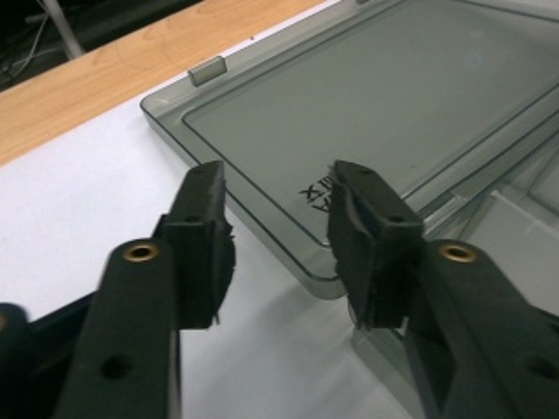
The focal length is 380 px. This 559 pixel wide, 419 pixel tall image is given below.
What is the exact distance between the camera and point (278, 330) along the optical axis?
0.423ft

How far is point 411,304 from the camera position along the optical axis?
0.08m

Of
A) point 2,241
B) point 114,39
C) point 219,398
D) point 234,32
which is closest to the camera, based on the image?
point 219,398

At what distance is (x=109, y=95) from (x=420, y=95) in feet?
0.60

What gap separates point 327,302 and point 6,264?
12.9 cm

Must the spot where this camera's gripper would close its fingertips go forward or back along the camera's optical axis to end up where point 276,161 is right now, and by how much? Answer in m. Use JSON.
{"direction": "forward", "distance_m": 0.046}

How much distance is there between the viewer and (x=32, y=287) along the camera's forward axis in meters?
0.14

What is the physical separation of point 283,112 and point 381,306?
120mm

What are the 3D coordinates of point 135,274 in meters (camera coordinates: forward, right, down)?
(0.066, -0.026, 0.012)

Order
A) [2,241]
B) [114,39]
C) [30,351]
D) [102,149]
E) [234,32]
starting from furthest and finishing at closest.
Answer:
[114,39], [234,32], [102,149], [2,241], [30,351]

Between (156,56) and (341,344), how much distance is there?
22.7cm

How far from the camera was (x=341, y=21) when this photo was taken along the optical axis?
0.23 metres

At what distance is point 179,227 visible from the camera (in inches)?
2.97

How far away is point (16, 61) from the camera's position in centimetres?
140.7

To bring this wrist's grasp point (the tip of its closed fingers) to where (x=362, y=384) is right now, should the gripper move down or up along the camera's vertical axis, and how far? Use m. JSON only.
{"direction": "down", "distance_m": 0.052}

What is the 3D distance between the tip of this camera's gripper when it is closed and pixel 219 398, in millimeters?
61

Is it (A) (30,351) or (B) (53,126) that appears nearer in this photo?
(A) (30,351)

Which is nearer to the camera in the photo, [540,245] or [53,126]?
[540,245]

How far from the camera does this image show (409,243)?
77mm

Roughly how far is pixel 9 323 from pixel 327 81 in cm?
17.3

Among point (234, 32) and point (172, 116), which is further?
point (234, 32)

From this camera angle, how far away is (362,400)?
11.6 cm

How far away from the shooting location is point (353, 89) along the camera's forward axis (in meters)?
0.19

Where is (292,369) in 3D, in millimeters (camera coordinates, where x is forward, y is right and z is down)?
(122, 4, 51)

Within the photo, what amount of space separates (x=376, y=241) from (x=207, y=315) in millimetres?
38

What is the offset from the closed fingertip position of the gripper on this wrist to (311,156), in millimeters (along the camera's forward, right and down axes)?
(46, 11, -24)

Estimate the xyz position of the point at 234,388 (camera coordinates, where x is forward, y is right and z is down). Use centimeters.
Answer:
(11.9, -1.4, 5.7)
